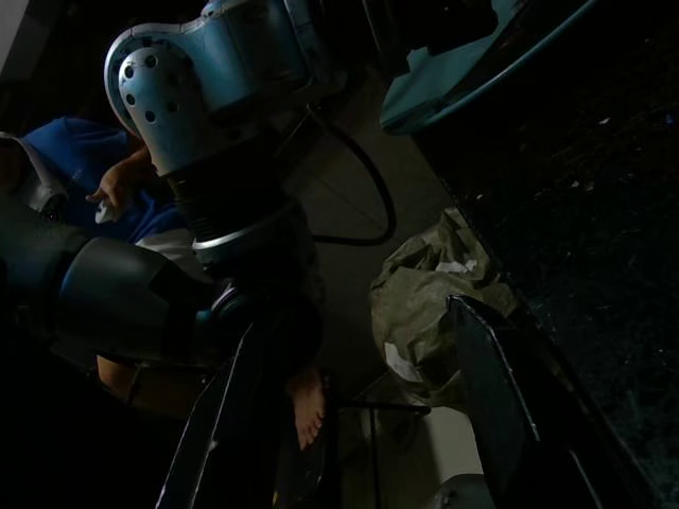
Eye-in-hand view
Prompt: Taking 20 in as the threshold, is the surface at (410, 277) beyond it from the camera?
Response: yes

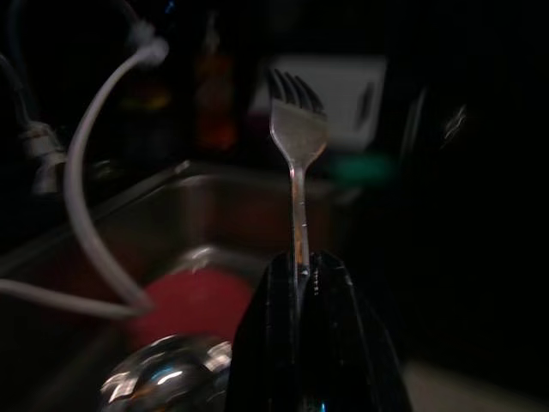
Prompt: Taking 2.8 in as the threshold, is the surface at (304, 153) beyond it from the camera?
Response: yes

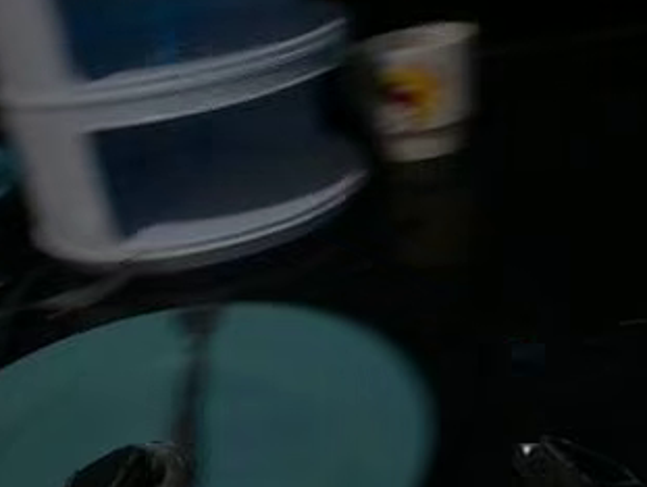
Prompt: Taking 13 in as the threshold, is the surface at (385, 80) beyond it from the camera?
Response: yes

